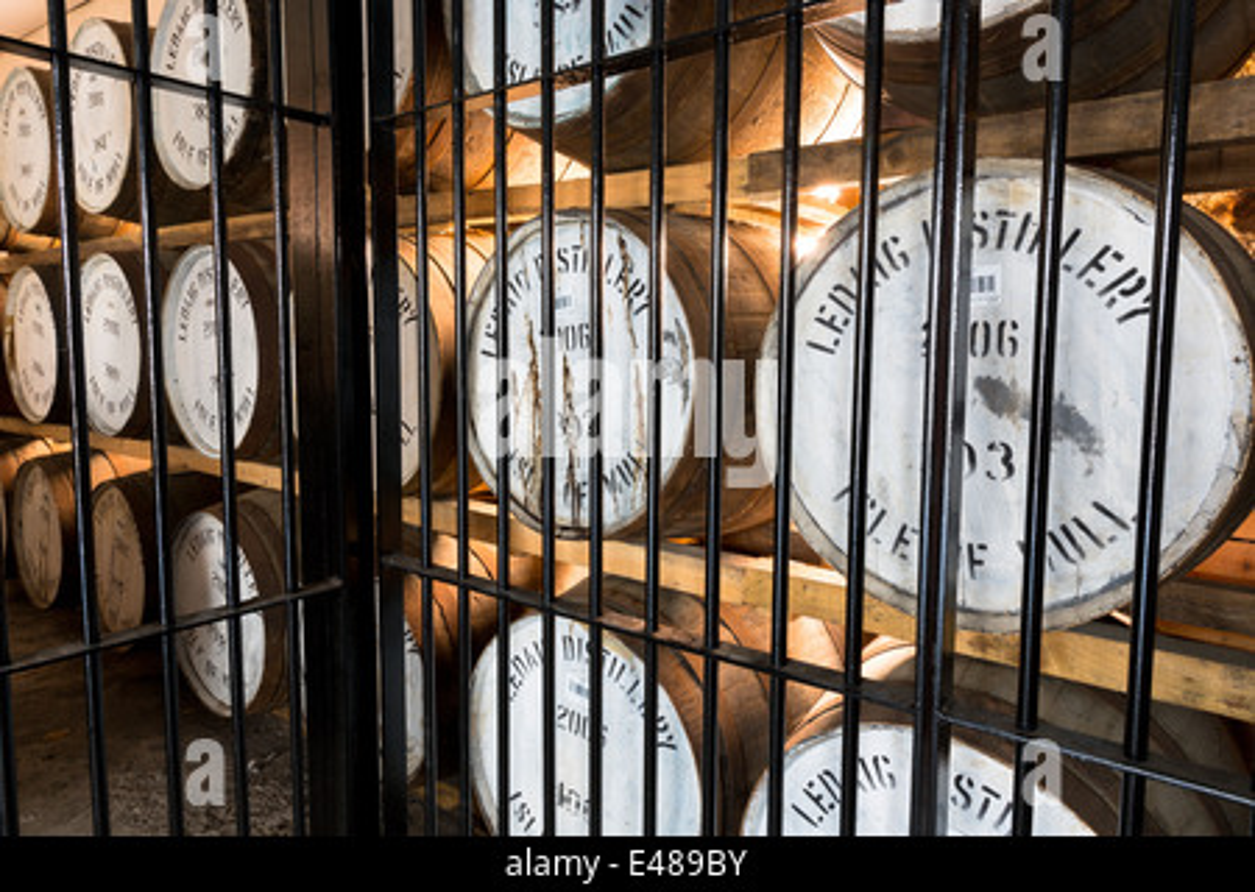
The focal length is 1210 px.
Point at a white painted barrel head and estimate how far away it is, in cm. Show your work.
Location: (896, 790)
Opposite edges: (757, 784), (1091, 829)
Size in the image = √((1091 - 757)² + (829 - 784)²) = 337 px
Physical size ≈ 47.2 cm
Distance = focal length · physical size / size in the image = 1210 · 47.2 / 337 = 169.5 cm
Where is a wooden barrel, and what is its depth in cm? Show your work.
Location: (628, 714)
Opposite edges: (472, 754), (840, 664)
Size in the image = √((840 - 472)² + (754 - 664)²) = 379 px
Physical size ≈ 62.0 cm
Distance = focal length · physical size / size in the image = 1210 · 62.0 / 379 = 197.9 cm
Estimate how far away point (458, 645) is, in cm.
232.6
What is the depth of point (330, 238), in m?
2.087
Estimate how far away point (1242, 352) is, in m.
1.356
